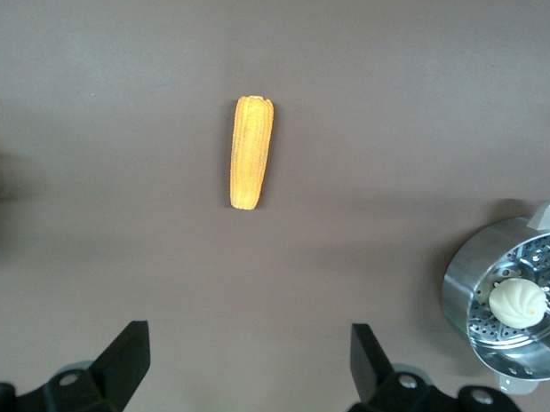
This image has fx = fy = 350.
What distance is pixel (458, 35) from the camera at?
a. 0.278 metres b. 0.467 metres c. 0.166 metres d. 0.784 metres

b.

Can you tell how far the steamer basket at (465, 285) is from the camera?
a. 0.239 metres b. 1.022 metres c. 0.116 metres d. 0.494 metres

d.

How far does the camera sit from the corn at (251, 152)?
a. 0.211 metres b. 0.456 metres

b.

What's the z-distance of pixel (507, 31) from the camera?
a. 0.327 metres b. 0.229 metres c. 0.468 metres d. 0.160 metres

c.

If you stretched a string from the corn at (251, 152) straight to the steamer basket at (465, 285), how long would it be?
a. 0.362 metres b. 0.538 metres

a.

